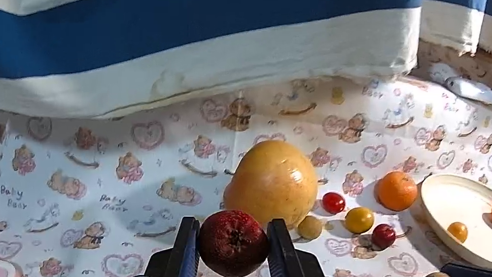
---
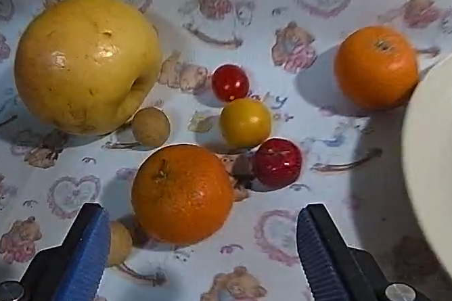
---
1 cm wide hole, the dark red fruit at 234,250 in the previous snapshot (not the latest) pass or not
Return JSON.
{"answer": false}
